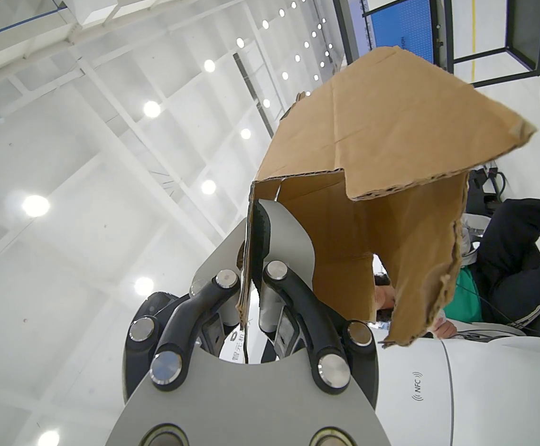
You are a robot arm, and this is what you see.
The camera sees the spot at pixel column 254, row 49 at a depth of 4.73 meters.
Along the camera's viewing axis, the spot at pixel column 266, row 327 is 0.10 meters out.
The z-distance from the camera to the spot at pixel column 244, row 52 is 4.54 meters.
